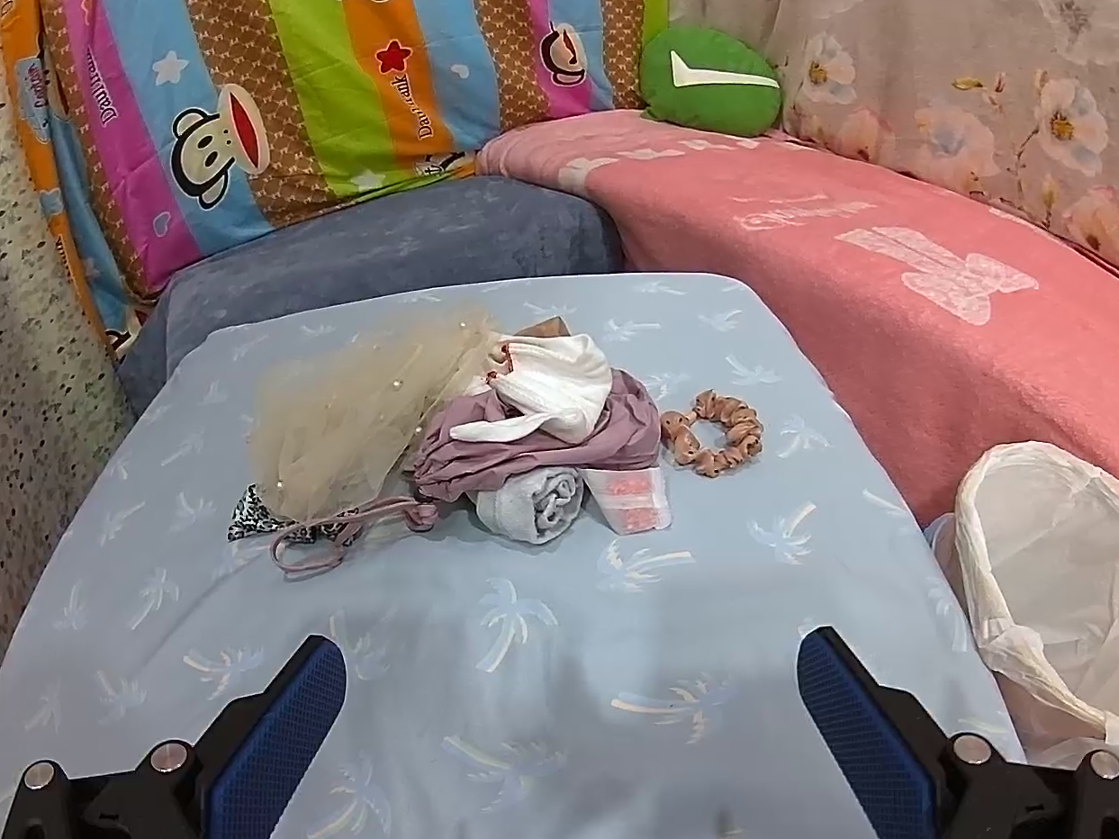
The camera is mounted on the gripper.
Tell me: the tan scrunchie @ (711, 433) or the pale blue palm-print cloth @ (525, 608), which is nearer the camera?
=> the pale blue palm-print cloth
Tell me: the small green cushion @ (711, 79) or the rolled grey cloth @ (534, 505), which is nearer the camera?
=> the rolled grey cloth
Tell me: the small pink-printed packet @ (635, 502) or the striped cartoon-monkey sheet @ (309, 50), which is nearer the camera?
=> the small pink-printed packet
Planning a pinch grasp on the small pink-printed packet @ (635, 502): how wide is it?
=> 43 mm
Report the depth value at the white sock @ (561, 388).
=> 320 mm
